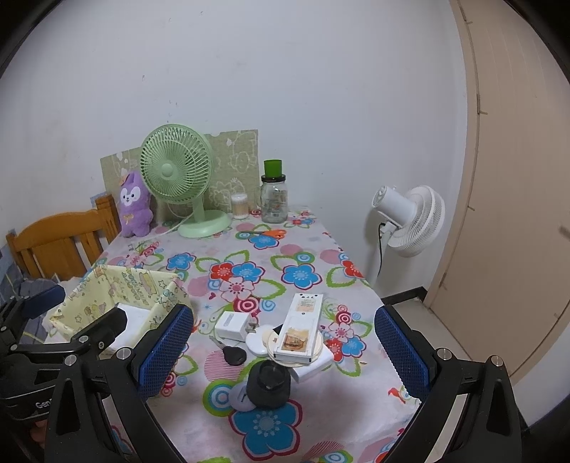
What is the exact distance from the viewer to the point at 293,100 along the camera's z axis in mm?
616

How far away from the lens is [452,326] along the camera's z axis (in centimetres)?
98.5

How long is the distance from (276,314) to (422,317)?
1.258m

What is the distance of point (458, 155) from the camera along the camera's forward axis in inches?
31.85

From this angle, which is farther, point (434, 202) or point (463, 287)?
point (463, 287)

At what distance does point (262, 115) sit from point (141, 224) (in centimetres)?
53.0

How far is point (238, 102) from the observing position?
0.589 m

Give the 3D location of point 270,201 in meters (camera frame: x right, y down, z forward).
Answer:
(-0.038, -0.125, 0.635)

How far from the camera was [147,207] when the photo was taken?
0.620 m

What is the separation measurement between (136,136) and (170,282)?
0.615 meters

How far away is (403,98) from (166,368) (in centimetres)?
101.4

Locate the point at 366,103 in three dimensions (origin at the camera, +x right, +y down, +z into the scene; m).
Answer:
(0.306, -0.519, 0.649)

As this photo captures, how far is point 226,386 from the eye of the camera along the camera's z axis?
0.772 feet

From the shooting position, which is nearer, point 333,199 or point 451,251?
point 333,199

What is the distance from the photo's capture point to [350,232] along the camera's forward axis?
2.997 ft

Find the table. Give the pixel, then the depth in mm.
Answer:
(303,249), 528 mm

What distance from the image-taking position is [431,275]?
1.186m

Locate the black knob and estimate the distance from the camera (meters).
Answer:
[269, 386], 0.218 meters

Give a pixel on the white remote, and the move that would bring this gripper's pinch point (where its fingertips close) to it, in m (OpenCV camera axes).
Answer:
(299,328), offset (0.019, 0.068, 0.128)

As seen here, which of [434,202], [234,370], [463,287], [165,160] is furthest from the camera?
[463,287]

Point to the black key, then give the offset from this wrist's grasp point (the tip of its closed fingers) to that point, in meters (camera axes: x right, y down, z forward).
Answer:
(234, 355), offset (-0.070, 0.122, 0.148)

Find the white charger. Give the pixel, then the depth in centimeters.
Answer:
[231, 325], 29.6 centimeters
